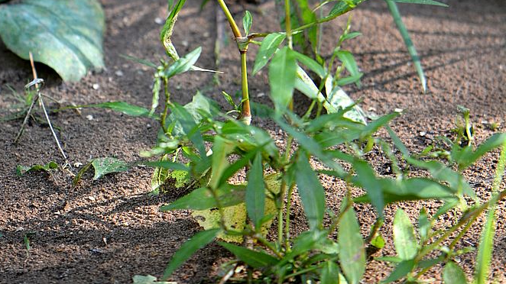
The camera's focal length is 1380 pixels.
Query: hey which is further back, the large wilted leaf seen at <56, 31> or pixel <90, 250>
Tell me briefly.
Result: Farther: the large wilted leaf seen at <56, 31>
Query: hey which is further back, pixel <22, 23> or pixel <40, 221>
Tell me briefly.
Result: Farther: pixel <22, 23>
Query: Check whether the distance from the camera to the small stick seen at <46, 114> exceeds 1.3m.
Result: No
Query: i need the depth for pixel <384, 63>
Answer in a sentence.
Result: It's about 0.789m away.
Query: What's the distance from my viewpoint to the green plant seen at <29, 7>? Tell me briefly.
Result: Roughly 0.793m.
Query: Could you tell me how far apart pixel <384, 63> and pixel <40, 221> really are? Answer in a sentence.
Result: That's roughly 0.226m.
